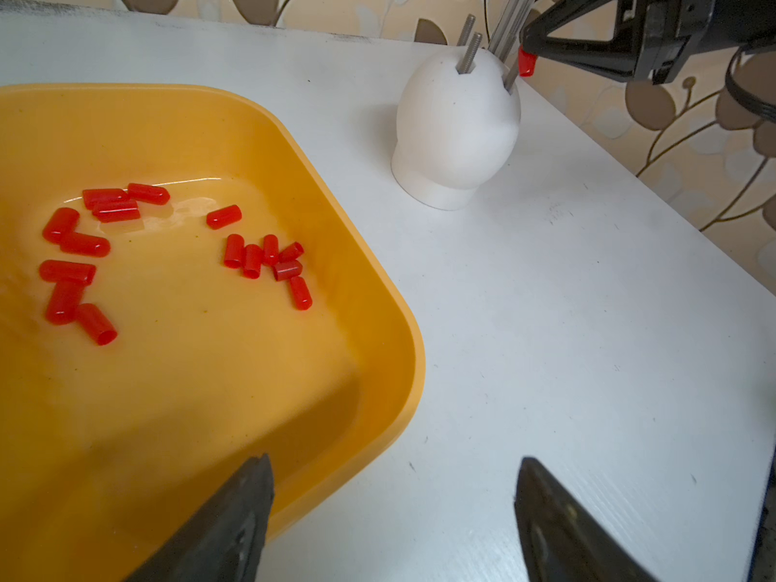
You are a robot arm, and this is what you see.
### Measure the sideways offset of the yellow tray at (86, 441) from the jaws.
Left 14.4cm.

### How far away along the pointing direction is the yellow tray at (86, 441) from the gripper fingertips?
Around 4.3cm.

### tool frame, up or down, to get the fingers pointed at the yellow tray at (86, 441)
Down.

